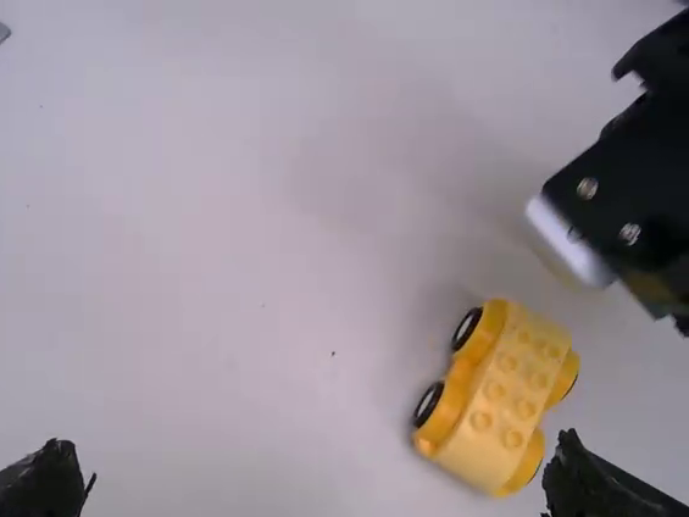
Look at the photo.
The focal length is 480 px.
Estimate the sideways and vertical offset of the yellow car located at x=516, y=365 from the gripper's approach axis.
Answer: Move 10.0 centimetres to the right and 5.9 centimetres down.
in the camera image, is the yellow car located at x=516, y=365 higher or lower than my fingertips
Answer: The yellow car located at x=516, y=365 is higher in the camera image.
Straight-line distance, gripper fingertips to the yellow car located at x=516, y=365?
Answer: My estimate: 16.9 centimetres.
